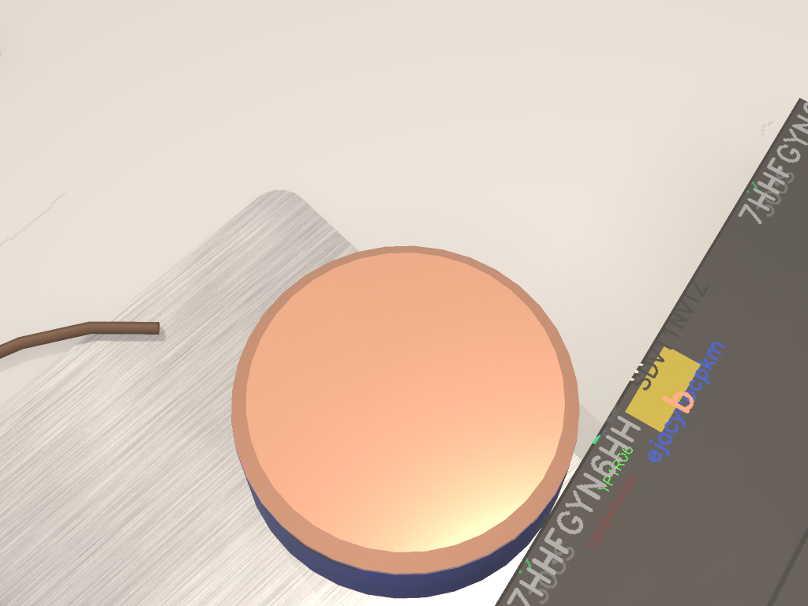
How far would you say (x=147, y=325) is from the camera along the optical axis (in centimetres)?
36.1

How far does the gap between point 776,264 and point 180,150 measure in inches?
6.80

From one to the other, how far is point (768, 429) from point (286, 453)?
0.116 metres

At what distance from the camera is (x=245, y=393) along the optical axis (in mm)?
320

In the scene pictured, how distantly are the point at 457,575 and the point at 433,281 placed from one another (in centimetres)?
7.3

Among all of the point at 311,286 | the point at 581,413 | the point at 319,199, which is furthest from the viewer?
the point at 319,199

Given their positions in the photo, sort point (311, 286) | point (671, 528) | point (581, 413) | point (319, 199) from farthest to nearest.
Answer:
point (319, 199), point (581, 413), point (311, 286), point (671, 528)

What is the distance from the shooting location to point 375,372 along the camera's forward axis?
32.2 centimetres

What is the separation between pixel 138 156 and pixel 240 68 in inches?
1.66

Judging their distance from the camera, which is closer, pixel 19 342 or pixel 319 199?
pixel 19 342

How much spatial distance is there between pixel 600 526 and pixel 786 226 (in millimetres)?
96

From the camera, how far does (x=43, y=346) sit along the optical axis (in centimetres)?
36.4

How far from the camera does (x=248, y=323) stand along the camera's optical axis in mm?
365

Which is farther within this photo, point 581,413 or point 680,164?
point 680,164

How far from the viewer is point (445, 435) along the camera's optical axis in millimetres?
315

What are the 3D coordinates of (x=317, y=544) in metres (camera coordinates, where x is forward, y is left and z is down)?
(0.307, 0.020, 0.056)

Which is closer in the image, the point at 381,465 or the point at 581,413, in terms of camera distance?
the point at 381,465

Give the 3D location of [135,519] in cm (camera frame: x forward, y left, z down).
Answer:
(34.2, 6.9, 5.6)

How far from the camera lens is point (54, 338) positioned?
0.360 metres

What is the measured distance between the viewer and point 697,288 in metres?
0.335

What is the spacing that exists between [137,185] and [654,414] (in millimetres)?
164

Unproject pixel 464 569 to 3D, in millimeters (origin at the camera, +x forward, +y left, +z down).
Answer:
(311, -14, 63)

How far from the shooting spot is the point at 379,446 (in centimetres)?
31.4
